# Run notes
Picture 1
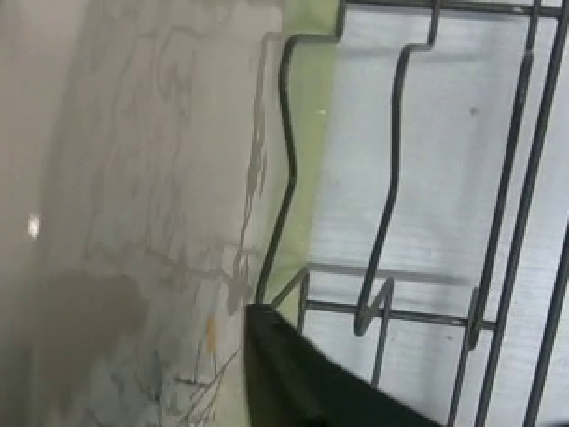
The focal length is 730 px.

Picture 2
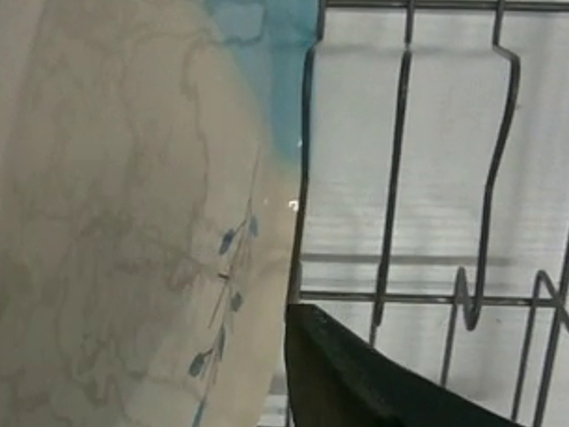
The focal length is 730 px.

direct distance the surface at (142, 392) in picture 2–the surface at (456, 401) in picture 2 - 67 millimetres
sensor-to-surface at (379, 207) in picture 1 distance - 284 millimetres
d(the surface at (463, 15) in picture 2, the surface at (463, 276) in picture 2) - 102 millimetres
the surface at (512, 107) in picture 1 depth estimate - 277 millimetres
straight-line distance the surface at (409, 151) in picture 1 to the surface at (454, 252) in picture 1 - 43 millimetres
